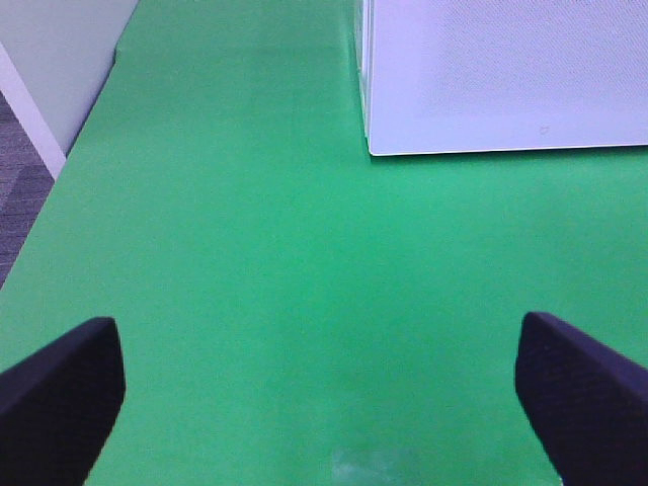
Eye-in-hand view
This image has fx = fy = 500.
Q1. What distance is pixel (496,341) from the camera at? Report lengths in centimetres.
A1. about 39.9 centimetres

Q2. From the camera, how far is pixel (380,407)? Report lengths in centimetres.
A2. about 36.7 centimetres

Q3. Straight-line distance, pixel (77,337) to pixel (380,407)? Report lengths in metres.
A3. about 0.301 metres

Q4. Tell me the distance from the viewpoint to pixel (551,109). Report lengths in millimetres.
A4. about 507 millimetres

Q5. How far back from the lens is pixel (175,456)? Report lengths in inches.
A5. about 13.9 inches

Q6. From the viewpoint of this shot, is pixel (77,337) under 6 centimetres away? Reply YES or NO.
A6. NO

